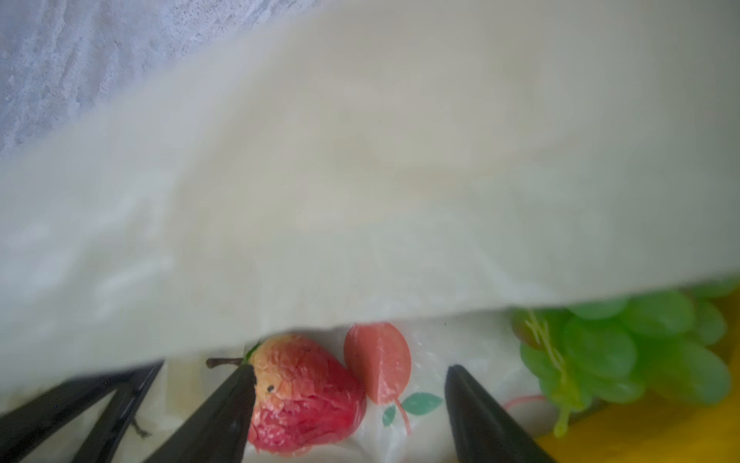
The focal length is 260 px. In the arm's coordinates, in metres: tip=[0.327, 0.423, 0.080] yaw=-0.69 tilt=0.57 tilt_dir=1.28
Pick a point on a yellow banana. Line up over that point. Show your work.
Yellow banana: at (660, 425)
Going straight down, the gripper lands at: (379, 330)
Error right in the image ≈ 0.123 m
Error up in the image ≈ -0.023 m
Image right, in the arm's axes = (cos(yaw), sin(yaw)) = (cos(-0.69), sin(-0.69)) = (0.771, -0.637)
Image up, in the arm's axes = (-sin(yaw), cos(yaw)) = (0.637, 0.771)
Move = error right × image right + error up × image up = 0.123 × (0.771, -0.637) + (-0.023) × (0.637, 0.771) = (0.080, -0.096) m
New position = tip + move = (0.327, 0.423) + (0.080, -0.096) = (0.407, 0.327) m
Distance to move = √(0.080² + (-0.096)²) = 0.125 m
Lined up already (within 0.02 m)? 0.125 ≥ 0.02, so no
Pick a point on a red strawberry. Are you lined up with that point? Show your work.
Red strawberry: at (304, 392)
Going straight down, the gripper lands at: (379, 330)
Error right in the image ≈ -0.032 m
Error up in the image ≈ -0.021 m
Image right, in the arm's axes = (cos(yaw), sin(yaw)) = (cos(-0.69), sin(-0.69)) = (0.771, -0.637)
Image up, in the arm's axes = (-sin(yaw), cos(yaw)) = (0.637, 0.771)
Move = error right × image right + error up × image up = -0.032 × (0.771, -0.637) + (-0.021) × (0.637, 0.771) = (-0.038, 0.004) m
New position = tip + move = (0.327, 0.423) + (-0.038, 0.004) = (0.289, 0.427) m
Distance to move = √((-0.038)² + 0.004²) = 0.038 m
Lined up (within 0.02 m)? 0.038 ≥ 0.02, so no
